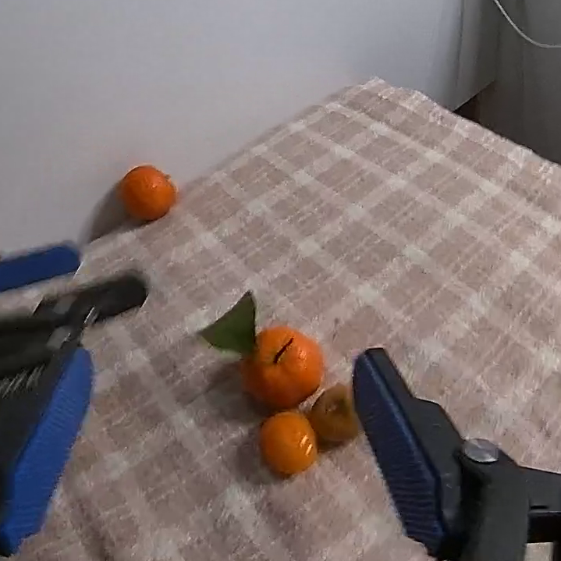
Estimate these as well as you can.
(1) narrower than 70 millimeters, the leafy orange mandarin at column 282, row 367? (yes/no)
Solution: yes
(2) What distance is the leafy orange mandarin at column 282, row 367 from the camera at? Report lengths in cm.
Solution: around 20.1 centimeters
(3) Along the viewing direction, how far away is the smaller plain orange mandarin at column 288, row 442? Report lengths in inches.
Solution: around 7.3 inches
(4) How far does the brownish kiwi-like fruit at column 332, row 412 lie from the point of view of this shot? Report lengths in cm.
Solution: around 18.9 centimeters
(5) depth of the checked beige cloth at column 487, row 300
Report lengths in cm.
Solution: around 22.2 centimeters
